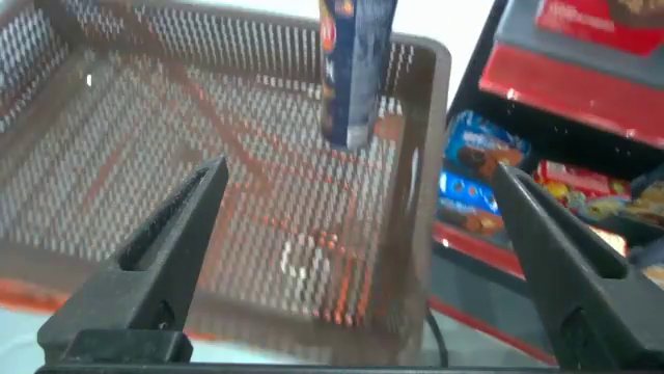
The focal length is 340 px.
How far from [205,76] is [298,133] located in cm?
15.9

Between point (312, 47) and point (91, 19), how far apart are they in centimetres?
30.3

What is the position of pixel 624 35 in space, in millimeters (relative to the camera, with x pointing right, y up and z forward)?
(252, 134, 289)

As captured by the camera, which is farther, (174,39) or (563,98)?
(174,39)

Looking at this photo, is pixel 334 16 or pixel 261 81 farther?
pixel 261 81

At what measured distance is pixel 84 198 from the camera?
14.47 inches

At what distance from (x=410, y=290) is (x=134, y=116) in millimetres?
384

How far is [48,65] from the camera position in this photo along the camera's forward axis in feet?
1.430

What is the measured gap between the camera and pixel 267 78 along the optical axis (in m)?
0.453

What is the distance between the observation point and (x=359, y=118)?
0.348 metres

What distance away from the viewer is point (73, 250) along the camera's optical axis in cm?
34.1

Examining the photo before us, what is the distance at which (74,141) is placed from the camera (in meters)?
0.399

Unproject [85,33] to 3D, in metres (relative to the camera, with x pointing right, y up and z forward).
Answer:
(-0.336, 0.216, 0.460)

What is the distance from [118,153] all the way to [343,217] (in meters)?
0.274

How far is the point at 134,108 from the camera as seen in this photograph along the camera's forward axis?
1.395 feet

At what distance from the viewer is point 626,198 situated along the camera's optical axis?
61.0 cm
